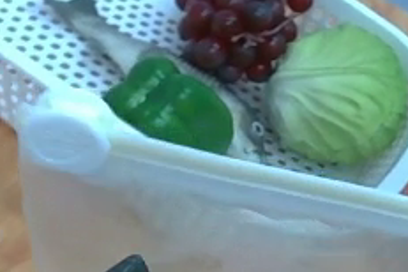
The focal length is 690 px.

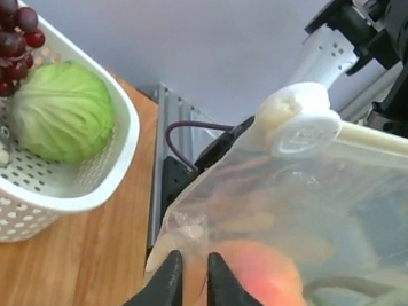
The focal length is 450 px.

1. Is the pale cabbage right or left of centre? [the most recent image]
left
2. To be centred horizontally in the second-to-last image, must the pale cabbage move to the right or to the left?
left
